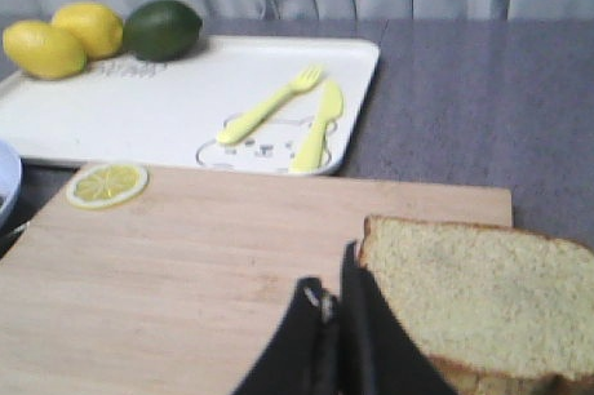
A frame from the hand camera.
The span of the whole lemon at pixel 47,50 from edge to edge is 5.4 centimetres.
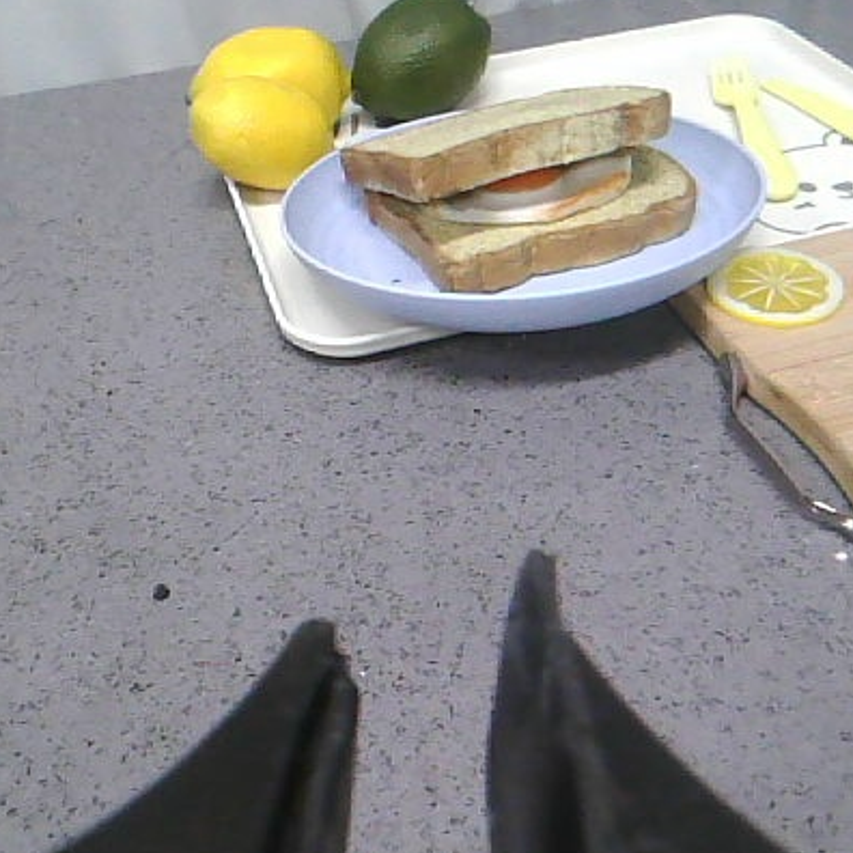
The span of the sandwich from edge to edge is 7.8 centimetres.
